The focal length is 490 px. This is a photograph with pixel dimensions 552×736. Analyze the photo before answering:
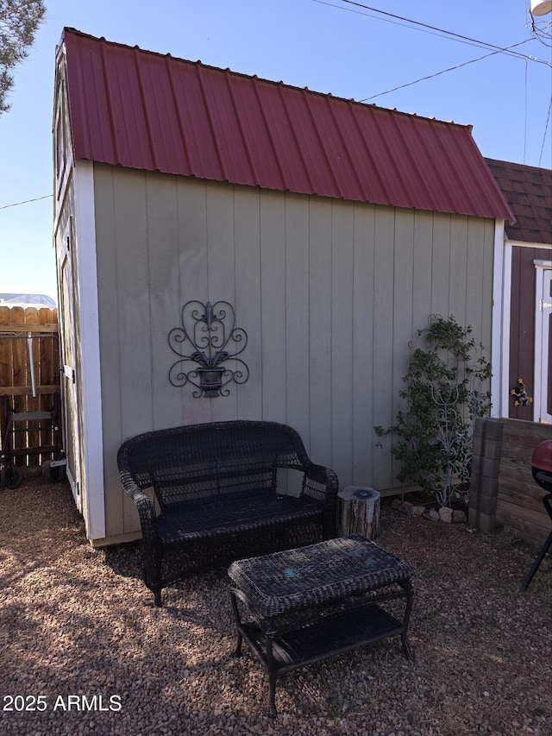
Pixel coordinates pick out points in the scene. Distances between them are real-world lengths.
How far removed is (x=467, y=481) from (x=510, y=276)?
195 cm

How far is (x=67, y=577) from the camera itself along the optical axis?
9.19ft

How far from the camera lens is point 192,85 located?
131 inches

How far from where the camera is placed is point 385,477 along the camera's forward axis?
12.9ft

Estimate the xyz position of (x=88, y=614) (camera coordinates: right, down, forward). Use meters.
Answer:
(-0.93, 1.22, 2.42)

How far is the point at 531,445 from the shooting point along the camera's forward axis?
10.3 feet

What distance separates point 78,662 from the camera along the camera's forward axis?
6.71 feet

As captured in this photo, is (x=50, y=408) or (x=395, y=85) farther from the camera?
(x=395, y=85)

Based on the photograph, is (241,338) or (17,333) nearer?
(241,338)

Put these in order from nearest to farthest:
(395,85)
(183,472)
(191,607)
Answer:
(191,607) < (183,472) < (395,85)

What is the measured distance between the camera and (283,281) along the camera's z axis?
3471mm

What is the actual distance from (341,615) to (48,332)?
407 cm

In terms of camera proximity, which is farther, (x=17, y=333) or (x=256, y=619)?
(x=17, y=333)

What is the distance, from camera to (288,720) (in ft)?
5.64

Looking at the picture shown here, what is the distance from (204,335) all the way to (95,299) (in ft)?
2.35

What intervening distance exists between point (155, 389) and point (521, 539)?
2.56m

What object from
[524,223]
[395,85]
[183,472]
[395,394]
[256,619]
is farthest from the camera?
[395,85]

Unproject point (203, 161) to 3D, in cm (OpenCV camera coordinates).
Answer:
(-47, -132, 312)

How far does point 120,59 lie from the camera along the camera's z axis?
3.16 m

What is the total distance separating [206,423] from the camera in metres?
3.25

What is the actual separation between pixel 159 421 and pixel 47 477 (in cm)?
234

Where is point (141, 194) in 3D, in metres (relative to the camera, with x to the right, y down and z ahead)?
(-0.83, -1.08, 3.04)

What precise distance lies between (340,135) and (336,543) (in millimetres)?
2995
